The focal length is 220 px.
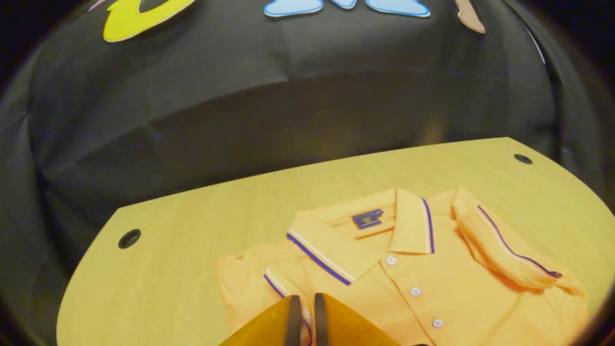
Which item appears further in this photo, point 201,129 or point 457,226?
point 201,129

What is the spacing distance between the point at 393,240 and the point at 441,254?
5.3cm

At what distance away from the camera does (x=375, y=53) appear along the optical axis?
352 millimetres

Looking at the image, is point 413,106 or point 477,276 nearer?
point 477,276

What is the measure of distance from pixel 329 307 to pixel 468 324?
123 millimetres

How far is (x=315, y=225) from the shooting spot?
0.226 m

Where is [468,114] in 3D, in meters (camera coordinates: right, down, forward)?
(0.400, -0.183, 0.429)

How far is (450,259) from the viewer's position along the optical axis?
160 millimetres

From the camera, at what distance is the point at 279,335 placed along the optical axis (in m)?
0.074

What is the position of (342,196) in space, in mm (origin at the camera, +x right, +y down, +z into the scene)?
(48, 36, 299)

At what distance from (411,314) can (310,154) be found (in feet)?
1.249

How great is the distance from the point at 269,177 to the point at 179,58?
1.115ft

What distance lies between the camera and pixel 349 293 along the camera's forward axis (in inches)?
5.98

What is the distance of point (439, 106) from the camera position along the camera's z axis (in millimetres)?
418

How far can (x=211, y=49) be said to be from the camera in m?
0.330

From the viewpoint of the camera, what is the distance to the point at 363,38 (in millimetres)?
336

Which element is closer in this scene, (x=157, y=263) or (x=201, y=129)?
(x=157, y=263)
